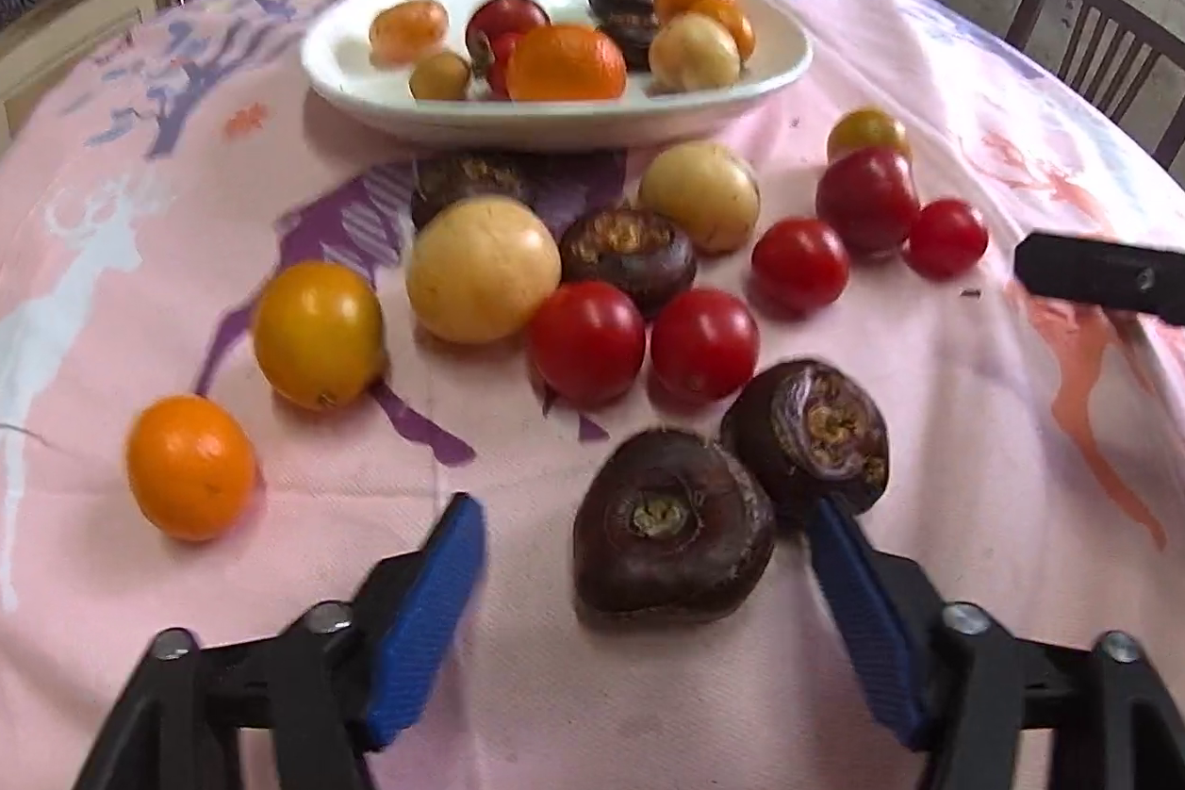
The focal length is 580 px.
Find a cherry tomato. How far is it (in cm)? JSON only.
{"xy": [587, 338], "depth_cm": 14.0}
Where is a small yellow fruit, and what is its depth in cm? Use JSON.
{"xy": [483, 266], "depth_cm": 14.0}
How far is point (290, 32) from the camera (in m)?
0.310
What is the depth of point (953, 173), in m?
0.240
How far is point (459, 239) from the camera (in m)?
0.140
